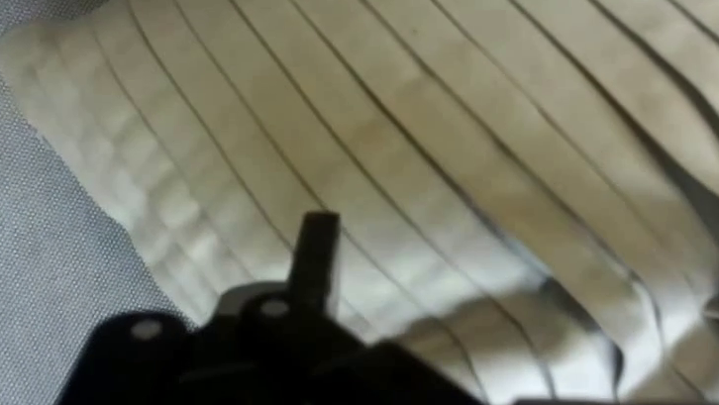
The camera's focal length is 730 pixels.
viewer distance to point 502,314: 159 mm
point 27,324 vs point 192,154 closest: Point 192,154
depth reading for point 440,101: 169 mm
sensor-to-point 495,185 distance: 161 mm
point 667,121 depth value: 157 mm
